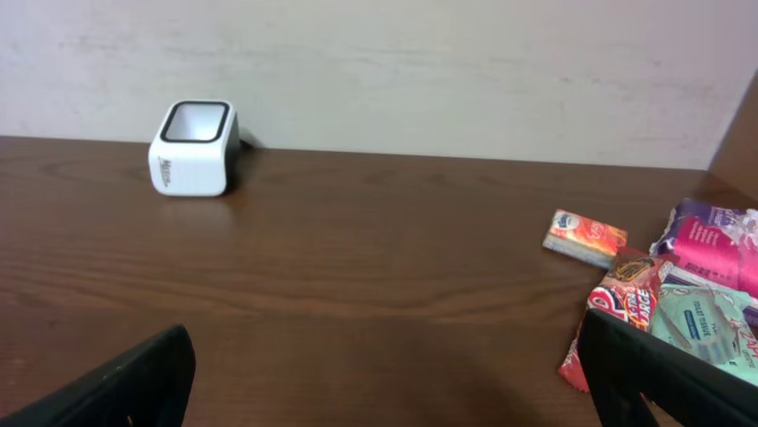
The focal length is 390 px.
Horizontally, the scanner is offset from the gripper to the left.
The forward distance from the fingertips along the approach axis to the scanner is 35 cm.
